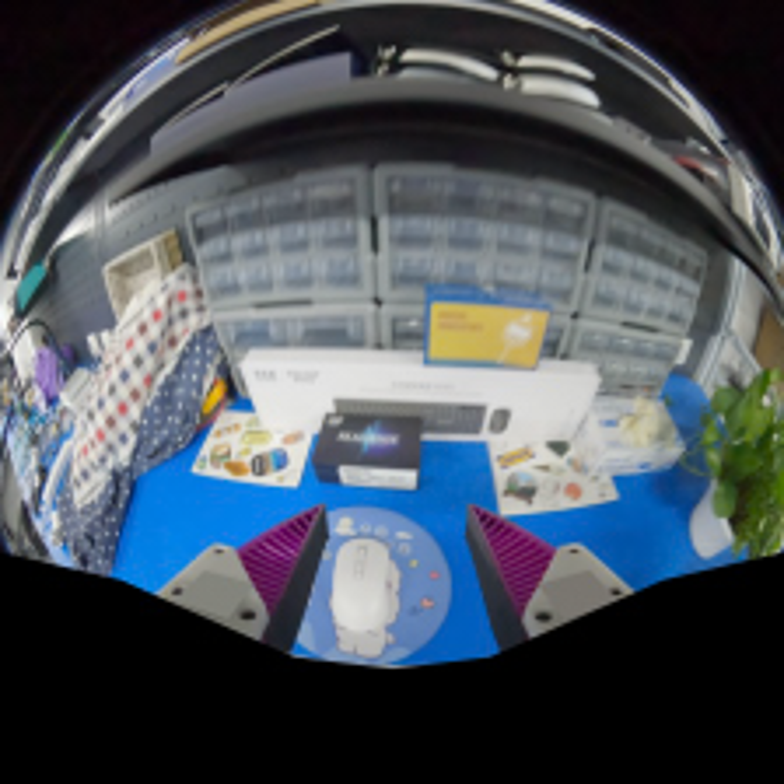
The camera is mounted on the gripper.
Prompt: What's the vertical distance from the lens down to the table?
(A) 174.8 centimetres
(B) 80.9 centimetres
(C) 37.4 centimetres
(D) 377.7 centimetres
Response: C

